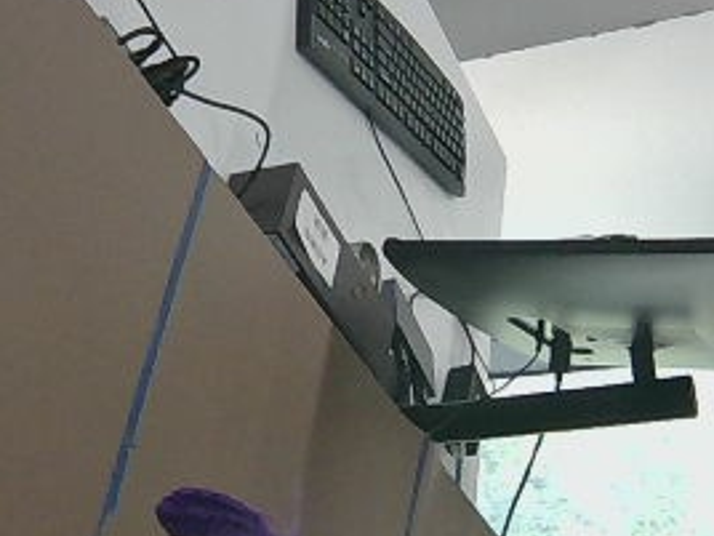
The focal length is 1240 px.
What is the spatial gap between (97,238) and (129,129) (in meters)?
0.08

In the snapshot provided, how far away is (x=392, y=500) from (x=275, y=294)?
0.830 feet

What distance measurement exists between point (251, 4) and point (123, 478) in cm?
57.1

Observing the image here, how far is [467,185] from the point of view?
66.29 inches

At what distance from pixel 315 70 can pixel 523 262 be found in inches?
14.87

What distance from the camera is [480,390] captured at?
1520mm

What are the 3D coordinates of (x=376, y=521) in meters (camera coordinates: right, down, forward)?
(0.017, 0.213, 1.045)

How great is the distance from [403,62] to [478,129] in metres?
0.32

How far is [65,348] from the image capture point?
0.70m

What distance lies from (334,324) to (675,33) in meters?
1.47

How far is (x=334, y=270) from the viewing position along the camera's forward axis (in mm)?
1119

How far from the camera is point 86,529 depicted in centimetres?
69.7

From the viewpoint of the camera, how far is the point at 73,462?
2.281 ft

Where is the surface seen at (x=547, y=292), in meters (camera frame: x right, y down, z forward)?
(0.166, 0.021, 1.086)

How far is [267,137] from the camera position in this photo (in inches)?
45.63

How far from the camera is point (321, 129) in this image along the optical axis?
4.175ft

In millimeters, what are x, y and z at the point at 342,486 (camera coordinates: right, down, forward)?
(-12, 176, 997)

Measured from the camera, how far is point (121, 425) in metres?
0.74
